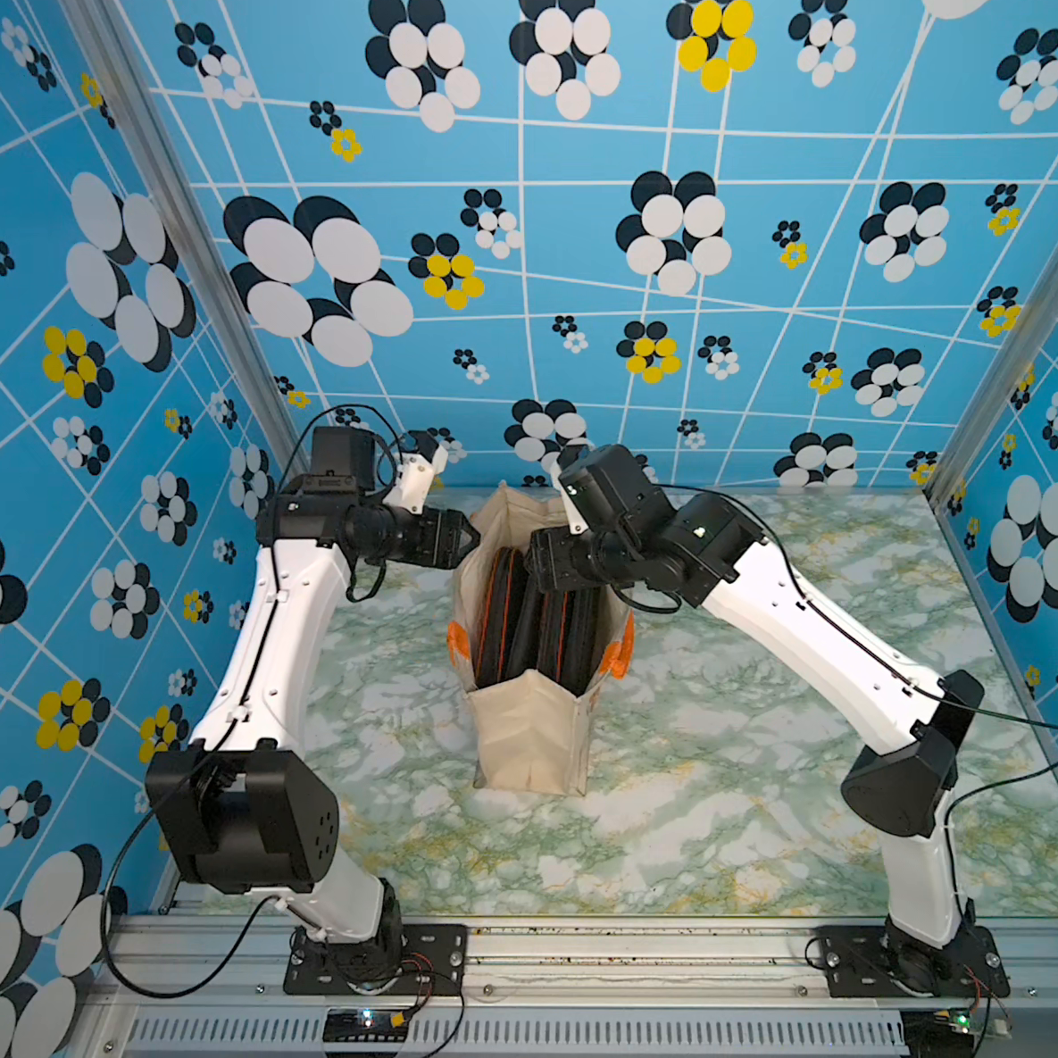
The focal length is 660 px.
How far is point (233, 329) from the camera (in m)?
0.972
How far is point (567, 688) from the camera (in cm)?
69.6
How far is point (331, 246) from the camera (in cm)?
91.2
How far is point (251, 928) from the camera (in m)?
0.460
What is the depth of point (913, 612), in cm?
105.6
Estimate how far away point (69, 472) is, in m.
0.700
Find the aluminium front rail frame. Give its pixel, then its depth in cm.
(201, 986), 41.2 cm
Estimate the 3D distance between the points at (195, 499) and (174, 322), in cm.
23.8
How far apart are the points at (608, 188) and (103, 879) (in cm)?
103.8
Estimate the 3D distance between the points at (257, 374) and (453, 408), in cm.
30.8
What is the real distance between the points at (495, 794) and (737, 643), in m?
0.428
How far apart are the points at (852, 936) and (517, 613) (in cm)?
54.8
